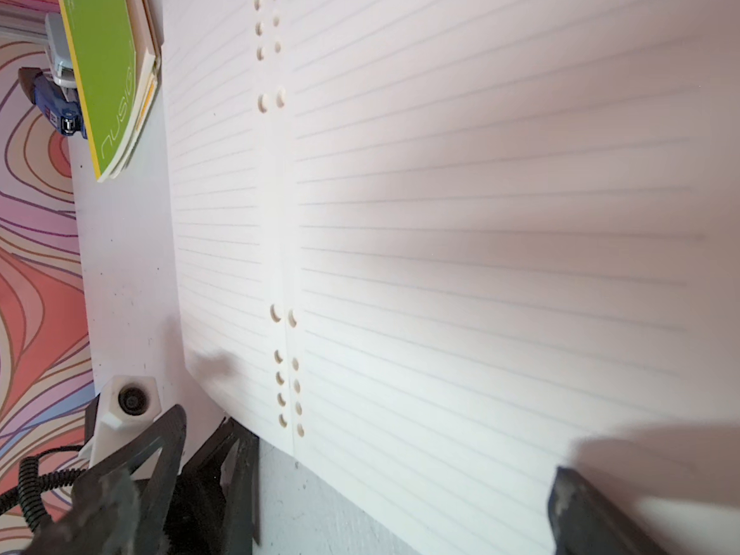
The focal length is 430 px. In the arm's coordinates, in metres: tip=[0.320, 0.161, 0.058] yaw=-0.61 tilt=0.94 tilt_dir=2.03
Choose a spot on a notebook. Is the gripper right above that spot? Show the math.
Notebook: pixel (477, 143)
Where the gripper would land: (470, 433)
Offset right in the image ~ 0.004 m
Offset up in the image ~ 0.077 m
Image right, in the arm's axes = (cos(yaw), sin(yaw)) = (cos(-0.61), sin(-0.61)) = (0.820, -0.573)
Image up, in the arm's axes = (-sin(yaw), cos(yaw)) = (0.573, 0.820)
Move = offset right * image right + offset up * image up = 0.004 * (0.820, -0.573) + 0.077 * (0.573, 0.820) = (0.047, 0.061) m
New position = tip + move = (0.320, 0.161) + (0.047, 0.061) = (0.367, 0.222) m
Distance to move = sqrt(0.047**2 + 0.061**2) = 0.077 m
Lined up (within 0.02 m)? 0.077 >= 0.02, so no
